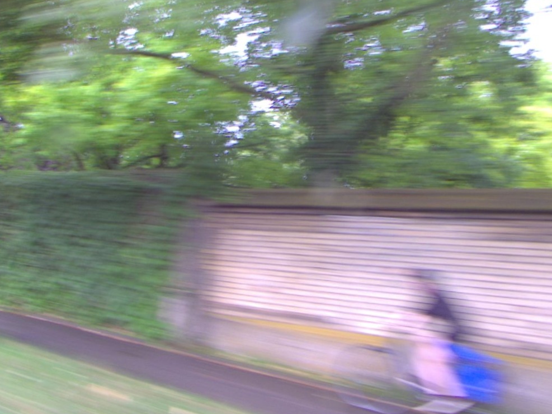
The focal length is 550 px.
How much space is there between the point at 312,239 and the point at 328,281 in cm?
60

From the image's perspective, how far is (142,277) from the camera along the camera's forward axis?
879 centimetres

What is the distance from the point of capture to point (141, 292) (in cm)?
865

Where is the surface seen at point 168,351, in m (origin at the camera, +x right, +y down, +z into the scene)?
(-1.57, 2.02, 7.81)

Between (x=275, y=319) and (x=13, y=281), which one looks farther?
(x=13, y=281)

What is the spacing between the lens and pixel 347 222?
7482 millimetres

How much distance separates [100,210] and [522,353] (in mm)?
6745

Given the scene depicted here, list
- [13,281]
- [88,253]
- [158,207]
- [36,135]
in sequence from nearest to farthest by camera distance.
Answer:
[158,207]
[88,253]
[13,281]
[36,135]

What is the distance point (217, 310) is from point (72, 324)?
2.71 metres

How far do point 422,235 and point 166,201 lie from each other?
12.9 feet

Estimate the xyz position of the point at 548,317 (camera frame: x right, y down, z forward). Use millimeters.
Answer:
(2997, 1188, 6299)

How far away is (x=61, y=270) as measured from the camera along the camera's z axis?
9.69 metres

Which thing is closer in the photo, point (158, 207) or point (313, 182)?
point (158, 207)

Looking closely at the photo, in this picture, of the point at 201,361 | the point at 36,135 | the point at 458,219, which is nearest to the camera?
the point at 458,219

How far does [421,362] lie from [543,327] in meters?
1.53

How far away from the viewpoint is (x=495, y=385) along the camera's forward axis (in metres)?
5.27

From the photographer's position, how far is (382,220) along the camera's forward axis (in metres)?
7.31

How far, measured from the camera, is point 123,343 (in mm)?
8146

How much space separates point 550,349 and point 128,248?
20.3ft

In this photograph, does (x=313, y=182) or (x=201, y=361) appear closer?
(x=201, y=361)

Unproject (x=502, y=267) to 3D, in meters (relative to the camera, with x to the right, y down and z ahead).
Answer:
(2.60, 0.68, 6.59)

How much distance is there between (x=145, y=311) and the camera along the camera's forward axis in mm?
8498

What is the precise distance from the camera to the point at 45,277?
31.5ft
